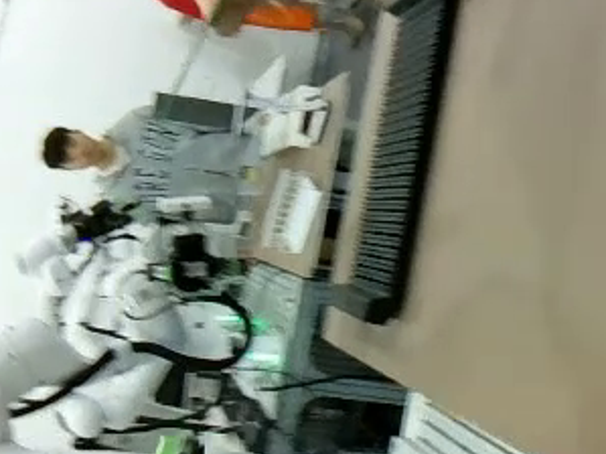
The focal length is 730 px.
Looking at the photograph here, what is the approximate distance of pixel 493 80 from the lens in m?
0.769

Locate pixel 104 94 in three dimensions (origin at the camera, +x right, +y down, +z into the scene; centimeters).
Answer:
(-150.3, -99.0, 528.4)

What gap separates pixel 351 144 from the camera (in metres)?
2.044

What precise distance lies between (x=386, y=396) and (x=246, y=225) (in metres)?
1.040

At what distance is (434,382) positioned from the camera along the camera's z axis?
0.778m

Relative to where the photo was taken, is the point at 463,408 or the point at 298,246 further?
the point at 298,246

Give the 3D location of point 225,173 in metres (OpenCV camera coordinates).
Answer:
(-0.346, -0.239, 3.234)

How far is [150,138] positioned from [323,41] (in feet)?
9.032

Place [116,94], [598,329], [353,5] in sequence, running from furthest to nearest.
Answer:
[116,94] → [353,5] → [598,329]

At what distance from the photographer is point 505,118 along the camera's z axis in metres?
0.725

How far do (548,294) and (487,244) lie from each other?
0.446 feet

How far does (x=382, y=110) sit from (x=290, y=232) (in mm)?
1218

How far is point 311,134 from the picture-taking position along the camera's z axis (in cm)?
221.6

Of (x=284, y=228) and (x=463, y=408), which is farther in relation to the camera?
(x=284, y=228)

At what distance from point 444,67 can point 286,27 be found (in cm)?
432.7

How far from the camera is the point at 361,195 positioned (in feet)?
3.733

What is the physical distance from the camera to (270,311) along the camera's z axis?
2.390 metres

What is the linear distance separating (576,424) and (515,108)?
13.23 inches

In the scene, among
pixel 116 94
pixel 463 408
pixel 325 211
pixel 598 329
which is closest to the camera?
pixel 598 329

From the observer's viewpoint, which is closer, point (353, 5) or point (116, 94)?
point (353, 5)

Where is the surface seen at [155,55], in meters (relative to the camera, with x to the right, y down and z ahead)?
(-1.139, -1.293, 5.364)

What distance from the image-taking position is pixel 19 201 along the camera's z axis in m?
5.171

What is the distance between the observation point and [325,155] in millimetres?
2057
